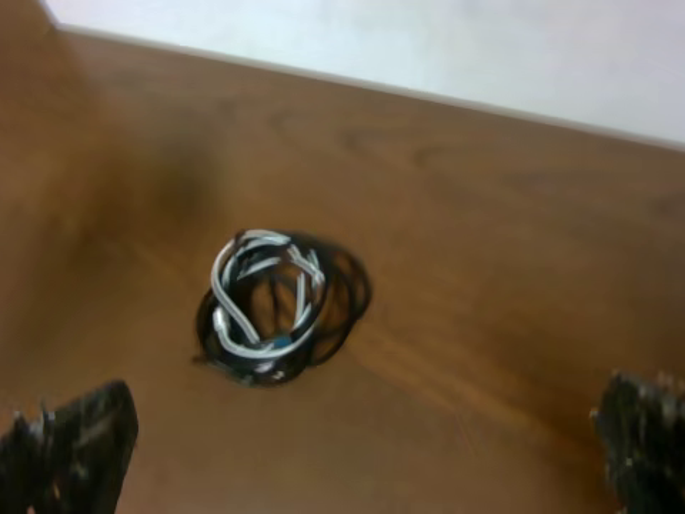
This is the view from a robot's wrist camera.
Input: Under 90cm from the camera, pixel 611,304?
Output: yep
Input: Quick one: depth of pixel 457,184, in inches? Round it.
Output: 19in from the camera.
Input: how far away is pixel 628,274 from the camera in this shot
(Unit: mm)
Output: Its depth is about 377mm.
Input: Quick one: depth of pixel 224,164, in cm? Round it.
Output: Approximately 55cm.
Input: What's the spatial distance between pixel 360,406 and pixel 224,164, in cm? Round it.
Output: Approximately 34cm.
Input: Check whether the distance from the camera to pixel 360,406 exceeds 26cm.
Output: yep
